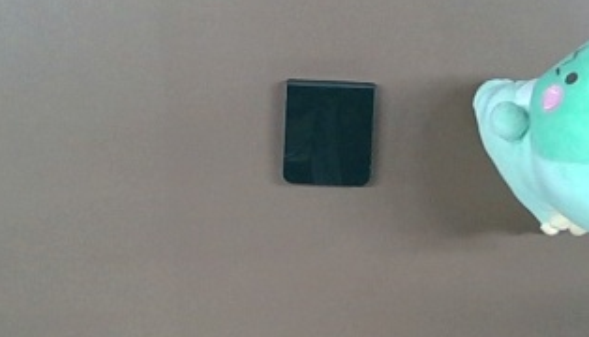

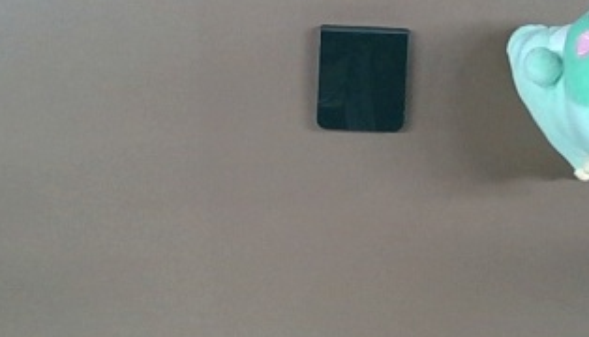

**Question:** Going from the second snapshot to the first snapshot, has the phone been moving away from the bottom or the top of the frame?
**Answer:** the top

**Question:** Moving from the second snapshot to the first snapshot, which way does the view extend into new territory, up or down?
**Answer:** up

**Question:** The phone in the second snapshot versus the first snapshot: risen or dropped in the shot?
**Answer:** risen

